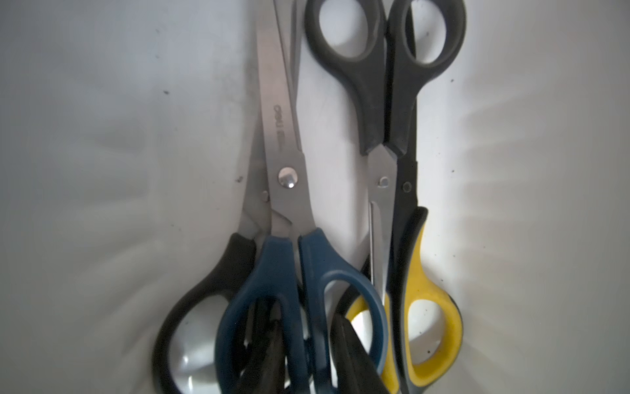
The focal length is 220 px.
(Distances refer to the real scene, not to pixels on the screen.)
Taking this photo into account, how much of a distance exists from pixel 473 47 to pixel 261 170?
11.0 cm

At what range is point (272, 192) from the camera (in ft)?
0.273

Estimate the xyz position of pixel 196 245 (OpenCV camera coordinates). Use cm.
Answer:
(-4.5, 1.6, 8.7)

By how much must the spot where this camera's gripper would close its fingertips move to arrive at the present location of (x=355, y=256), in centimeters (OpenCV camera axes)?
(2.0, -2.7, 0.5)

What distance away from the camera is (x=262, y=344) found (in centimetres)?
7.7

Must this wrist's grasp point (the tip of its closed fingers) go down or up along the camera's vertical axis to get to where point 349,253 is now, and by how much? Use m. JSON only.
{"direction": "up", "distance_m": 0.028}

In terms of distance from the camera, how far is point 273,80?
81mm

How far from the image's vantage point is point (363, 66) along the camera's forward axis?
0.086m

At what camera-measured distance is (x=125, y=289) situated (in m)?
0.085

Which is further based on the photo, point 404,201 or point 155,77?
point 404,201

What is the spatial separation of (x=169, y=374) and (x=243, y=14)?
0.134 m

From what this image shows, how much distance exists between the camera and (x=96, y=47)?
0.072 metres

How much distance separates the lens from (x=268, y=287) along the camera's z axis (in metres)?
0.080

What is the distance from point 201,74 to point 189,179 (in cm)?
3.6

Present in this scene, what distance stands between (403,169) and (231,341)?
9.2 cm

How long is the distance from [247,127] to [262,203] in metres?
0.028

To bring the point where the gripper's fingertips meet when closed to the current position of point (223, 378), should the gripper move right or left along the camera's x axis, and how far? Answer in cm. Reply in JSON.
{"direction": "left", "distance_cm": 3.2}

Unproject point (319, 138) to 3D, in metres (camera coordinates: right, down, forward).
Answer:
(0.003, -0.025, 0.092)

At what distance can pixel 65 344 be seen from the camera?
8.3 centimetres

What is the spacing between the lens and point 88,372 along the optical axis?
8.6cm

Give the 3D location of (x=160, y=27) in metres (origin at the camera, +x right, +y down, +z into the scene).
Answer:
(-0.051, -0.056, 0.075)

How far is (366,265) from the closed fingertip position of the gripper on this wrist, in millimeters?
35

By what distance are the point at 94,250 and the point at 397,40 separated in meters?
0.136

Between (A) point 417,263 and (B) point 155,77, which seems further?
(A) point 417,263
